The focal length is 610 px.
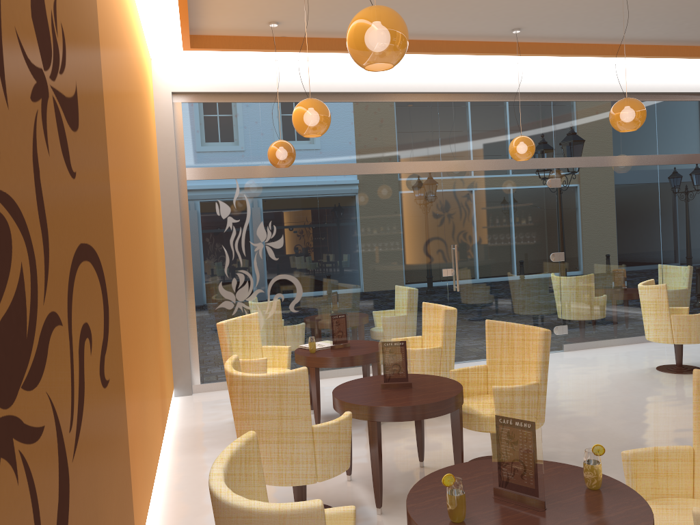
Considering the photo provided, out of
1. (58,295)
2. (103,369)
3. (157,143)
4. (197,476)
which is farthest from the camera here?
(157,143)

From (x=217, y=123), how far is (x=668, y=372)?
19.3 ft

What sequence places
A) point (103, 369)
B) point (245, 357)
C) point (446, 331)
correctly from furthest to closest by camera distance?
1. point (245, 357)
2. point (446, 331)
3. point (103, 369)

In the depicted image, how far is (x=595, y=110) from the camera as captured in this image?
27.3 feet

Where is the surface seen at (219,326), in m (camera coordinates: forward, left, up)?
(5.53, 1.19, -0.58)

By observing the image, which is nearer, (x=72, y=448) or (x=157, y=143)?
(x=72, y=448)

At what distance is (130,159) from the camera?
13.2 ft

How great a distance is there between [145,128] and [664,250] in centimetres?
713

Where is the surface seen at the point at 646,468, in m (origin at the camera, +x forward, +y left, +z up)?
(2.70, -1.32, -0.92)

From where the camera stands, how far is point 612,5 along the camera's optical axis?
6.39 meters

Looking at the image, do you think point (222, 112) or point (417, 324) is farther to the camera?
point (417, 324)

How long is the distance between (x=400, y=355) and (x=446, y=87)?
4703mm

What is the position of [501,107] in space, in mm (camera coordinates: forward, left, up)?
(7989, -1996, 2041)

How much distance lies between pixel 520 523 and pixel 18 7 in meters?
2.20

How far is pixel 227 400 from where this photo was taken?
265 inches

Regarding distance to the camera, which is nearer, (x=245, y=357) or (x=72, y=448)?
(x=72, y=448)

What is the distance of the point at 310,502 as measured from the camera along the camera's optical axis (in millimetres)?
1572

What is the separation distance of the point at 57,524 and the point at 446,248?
660cm

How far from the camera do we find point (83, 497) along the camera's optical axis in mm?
1972

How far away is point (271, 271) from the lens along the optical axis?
732 cm

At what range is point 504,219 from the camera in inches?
316

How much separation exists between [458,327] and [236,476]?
20.1 feet

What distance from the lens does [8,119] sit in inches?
56.7
